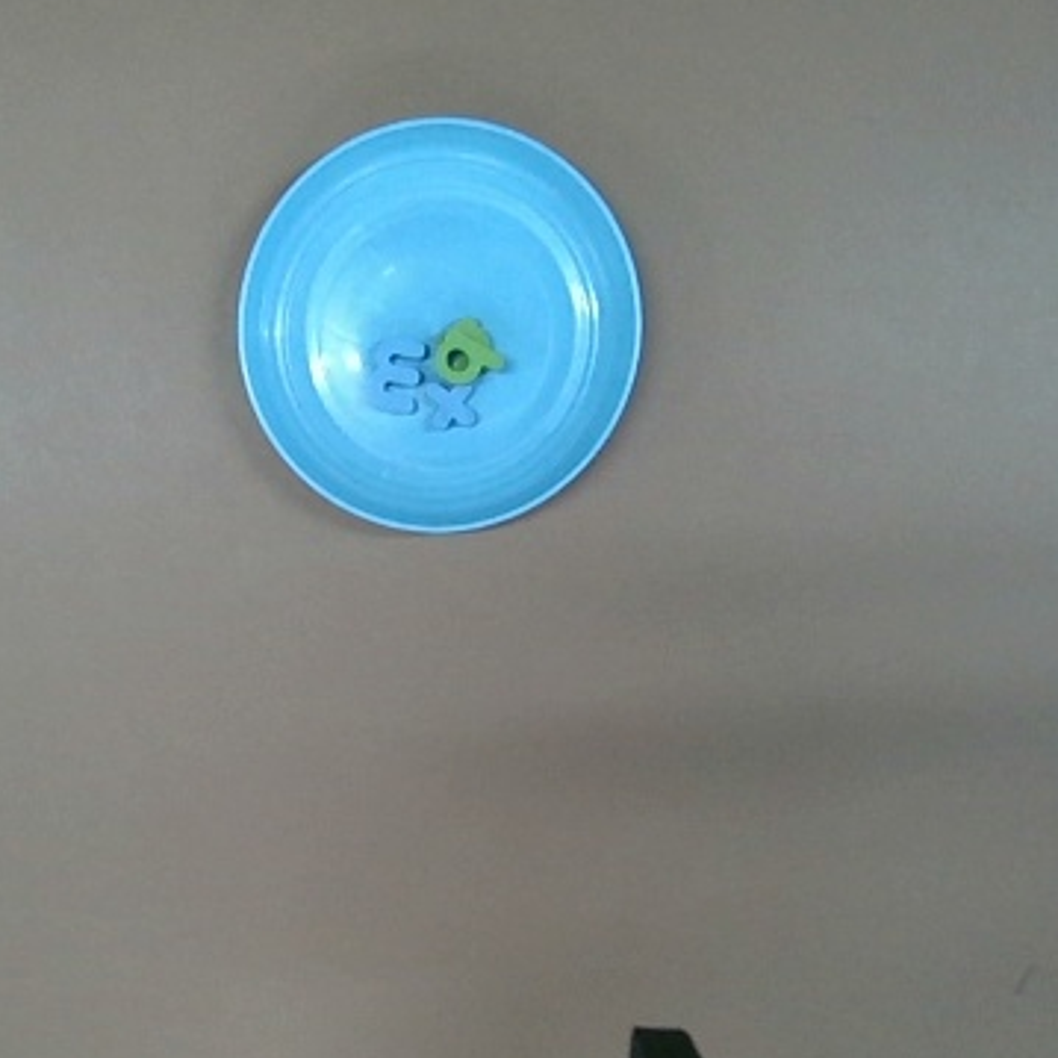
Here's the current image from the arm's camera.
I'm wondering whether the blue plate seen at (428, 419) is less wide than 30 cm. Write 1 for yes and 0 for no. 1
How far does the camera sit from the blue plate seen at (428, 419)? 59.0 cm
